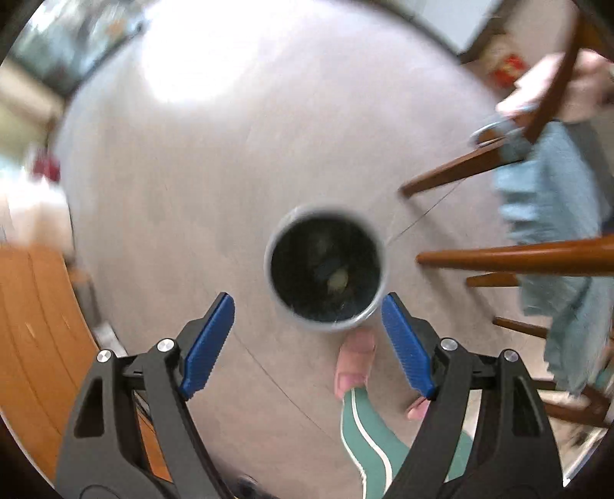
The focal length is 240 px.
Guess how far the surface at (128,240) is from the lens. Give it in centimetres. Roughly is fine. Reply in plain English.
Depth: 49 centimetres.
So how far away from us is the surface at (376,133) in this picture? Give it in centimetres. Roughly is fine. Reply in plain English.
The depth is 50 centimetres.
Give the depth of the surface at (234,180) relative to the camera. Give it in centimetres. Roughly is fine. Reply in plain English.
50 centimetres or so.
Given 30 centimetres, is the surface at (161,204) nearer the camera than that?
No
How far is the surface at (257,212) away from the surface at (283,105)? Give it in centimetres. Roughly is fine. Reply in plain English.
Close to 27 centimetres.
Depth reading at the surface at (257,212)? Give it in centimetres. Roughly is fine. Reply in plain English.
Maybe 49 centimetres.
